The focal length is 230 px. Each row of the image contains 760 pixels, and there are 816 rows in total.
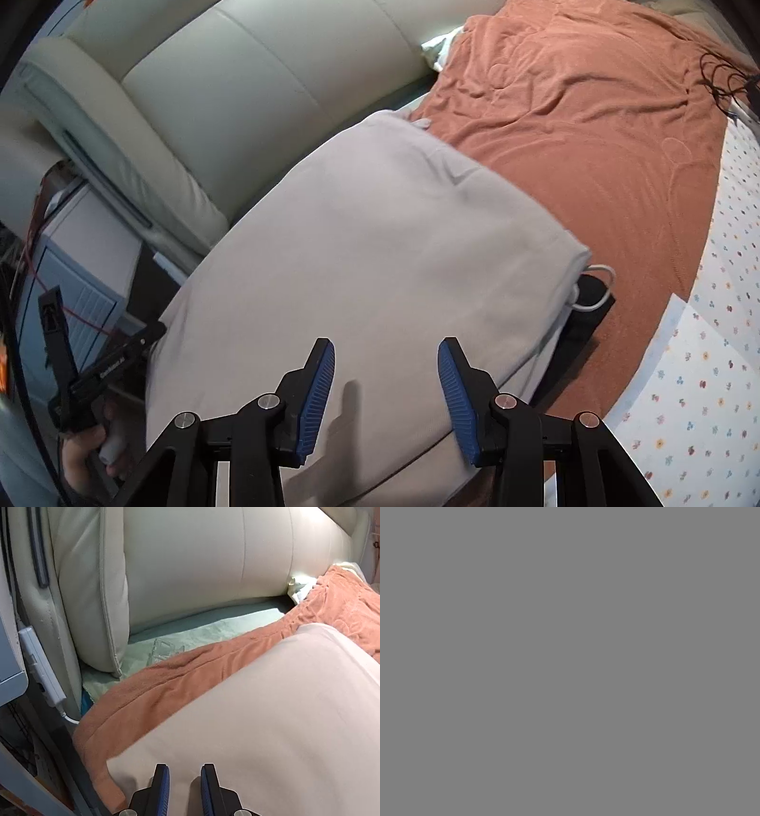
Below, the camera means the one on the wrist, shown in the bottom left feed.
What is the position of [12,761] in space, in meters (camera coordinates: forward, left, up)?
(0.148, 0.162, -0.081)

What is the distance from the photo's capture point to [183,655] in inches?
12.21

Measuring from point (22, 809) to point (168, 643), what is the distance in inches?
22.38

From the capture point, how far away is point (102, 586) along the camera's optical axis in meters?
0.23

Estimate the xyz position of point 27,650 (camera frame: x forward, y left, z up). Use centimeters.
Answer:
(20.3, 17.2, 2.2)

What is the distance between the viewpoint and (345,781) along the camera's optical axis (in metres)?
0.10

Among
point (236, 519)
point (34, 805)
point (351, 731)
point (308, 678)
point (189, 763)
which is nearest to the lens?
point (189, 763)

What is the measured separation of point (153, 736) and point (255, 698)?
0.222 feet

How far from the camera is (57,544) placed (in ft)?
0.66

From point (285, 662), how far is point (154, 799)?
14.8cm

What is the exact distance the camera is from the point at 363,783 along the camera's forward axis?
9.6cm

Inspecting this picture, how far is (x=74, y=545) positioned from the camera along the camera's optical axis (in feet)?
0.67

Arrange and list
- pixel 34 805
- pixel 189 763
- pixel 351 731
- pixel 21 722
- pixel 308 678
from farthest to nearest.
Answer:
pixel 21 722, pixel 34 805, pixel 308 678, pixel 351 731, pixel 189 763

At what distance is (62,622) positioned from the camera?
237 millimetres

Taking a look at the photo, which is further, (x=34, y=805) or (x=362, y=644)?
(x=362, y=644)

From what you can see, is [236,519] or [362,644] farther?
[362,644]

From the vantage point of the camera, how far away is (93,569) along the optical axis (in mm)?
220

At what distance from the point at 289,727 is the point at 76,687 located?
0.25 metres

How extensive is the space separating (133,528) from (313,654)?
25.2 centimetres

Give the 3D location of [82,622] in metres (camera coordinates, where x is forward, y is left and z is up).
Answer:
(0.251, 0.125, 0.051)

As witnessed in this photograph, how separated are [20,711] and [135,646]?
1.230 ft

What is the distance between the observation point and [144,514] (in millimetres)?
255

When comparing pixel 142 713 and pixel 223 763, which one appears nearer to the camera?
pixel 223 763
